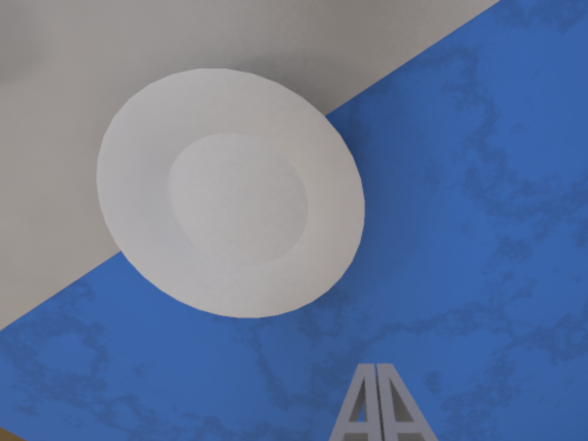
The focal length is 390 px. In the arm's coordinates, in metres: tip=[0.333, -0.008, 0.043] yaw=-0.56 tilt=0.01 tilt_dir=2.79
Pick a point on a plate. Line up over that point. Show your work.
Plate: at (230, 192)
Going straight down, the gripper lands at: (362, 219)
Gap right in the image ≈ -0.076 m
Gap up in the image ≈ 0.020 m
Image right, in the arm's axes = (cos(yaw), sin(yaw)) = (cos(-0.56), sin(-0.56)) = (0.847, -0.531)
Image up, in the arm's axes = (-sin(yaw), cos(yaw)) = (0.531, 0.847)
Move = gap right × image right + gap up × image up = -0.076 × (0.847, -0.531) + 0.020 × (0.531, 0.847) = (-0.054, 0.057) m
Target = tip + move = (0.333, -0.008) + (-0.054, 0.057) = (0.279, 0.049) m
Length of the move = √((-0.054)² + 0.057²) = 0.079 m
Already lined up (within 0.02 m)? 0.079 ≥ 0.02, so no
